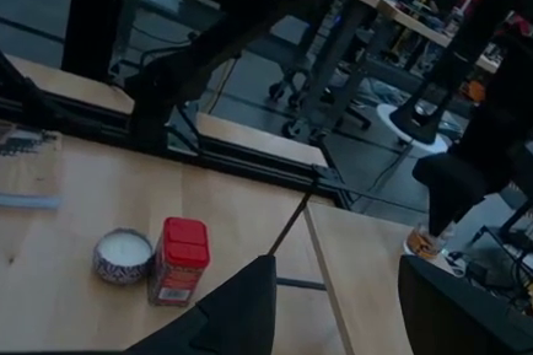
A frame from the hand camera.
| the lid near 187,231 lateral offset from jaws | 5.3 in left |
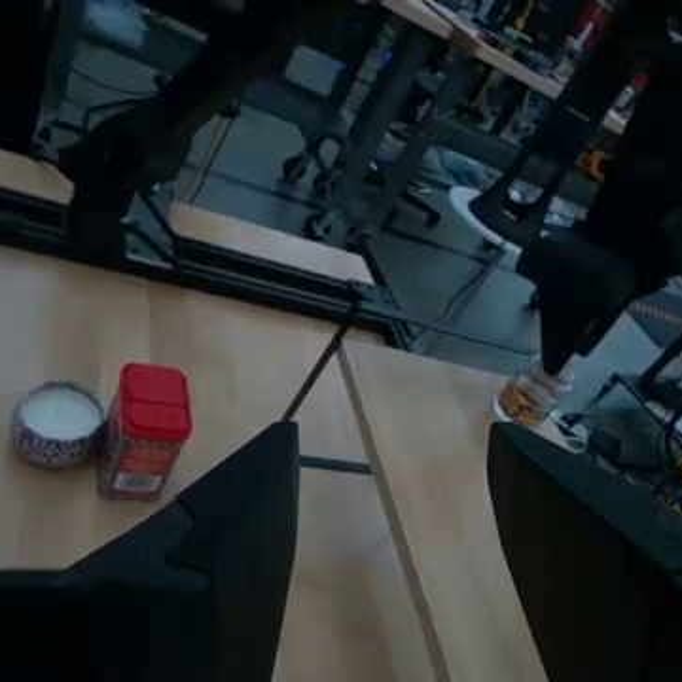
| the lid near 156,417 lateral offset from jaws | 5.2 in left |
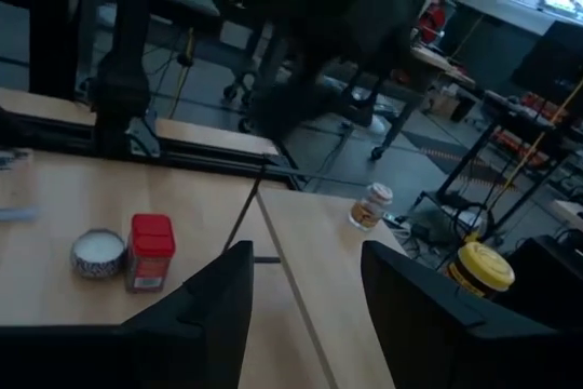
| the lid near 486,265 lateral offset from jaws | 7.0 in right |
